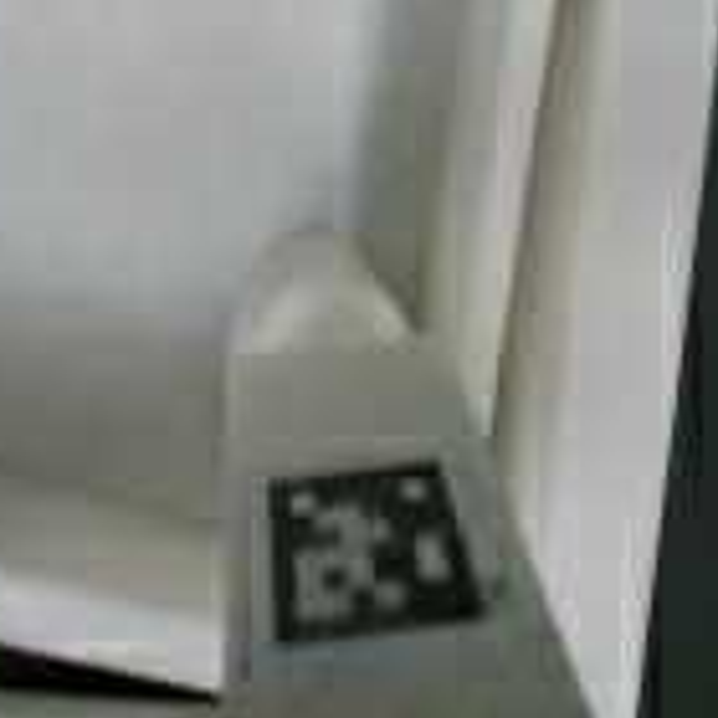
Between the held leg located at column 366, row 592 and the spot at pixel column 361, row 305, the greater distance from the camera belongs to the spot at pixel column 361, row 305.
The spot at pixel column 94, row 274 lies at a distance from the held leg located at column 366, row 592 of about 86 mm.
The estimated depth of the spot at pixel column 2, row 330 from the camera is 142 mm.
